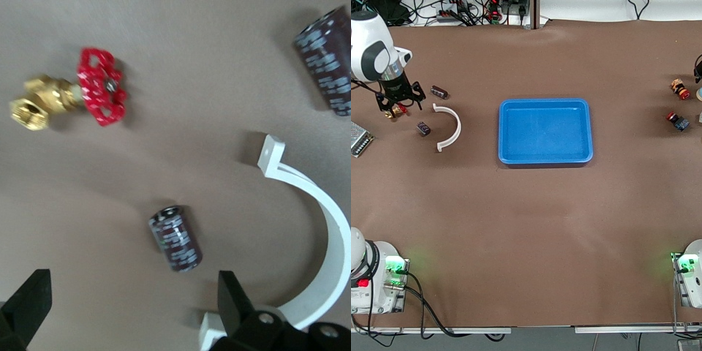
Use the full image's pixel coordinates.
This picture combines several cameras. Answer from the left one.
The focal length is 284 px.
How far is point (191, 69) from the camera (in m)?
0.205
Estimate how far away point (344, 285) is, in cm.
22.0
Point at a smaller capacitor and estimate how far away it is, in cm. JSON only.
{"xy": [176, 238], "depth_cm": 22.2}
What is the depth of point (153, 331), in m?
0.289
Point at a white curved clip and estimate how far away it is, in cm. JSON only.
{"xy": [339, 248], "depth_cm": 21.7}
